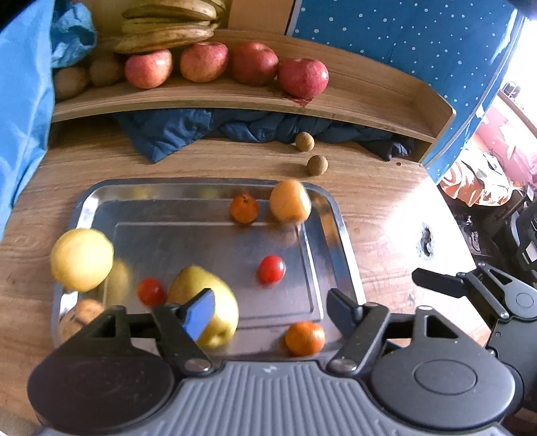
Query: Which of the cherry tomato at (x=271, y=267) and the yellow round fruit at (x=83, y=253) is the camera farther from?
Result: The cherry tomato
Query: Find the true width of the cherry tomato at (x=271, y=267).
Result: 25 millimeters
Query: the depth at the orange fruit at (x=304, y=338)?
Result: 184 millimeters
Query: How far is the yellow round fruit at (x=83, y=253) from the orange fruit at (x=304, y=338)?
Result: 193 millimeters
